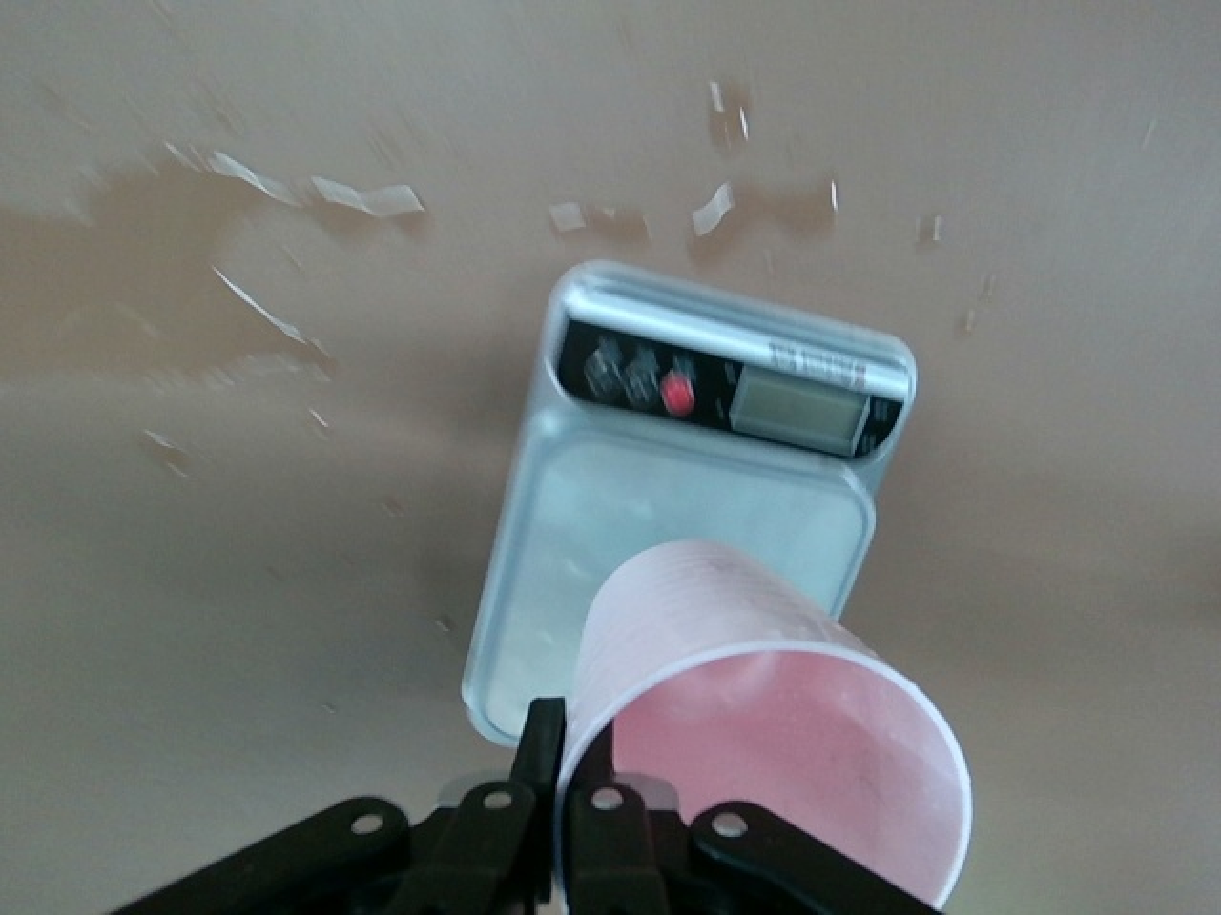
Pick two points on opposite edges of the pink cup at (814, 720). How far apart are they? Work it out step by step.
True size ≈ 8.4 cm
Edge pixels: (581, 645), (965, 770)
Apparent size = √((965 - 581)² + (770 - 645)²) = 404 px
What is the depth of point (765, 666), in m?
0.198
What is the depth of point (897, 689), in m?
0.141
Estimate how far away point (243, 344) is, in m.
0.273
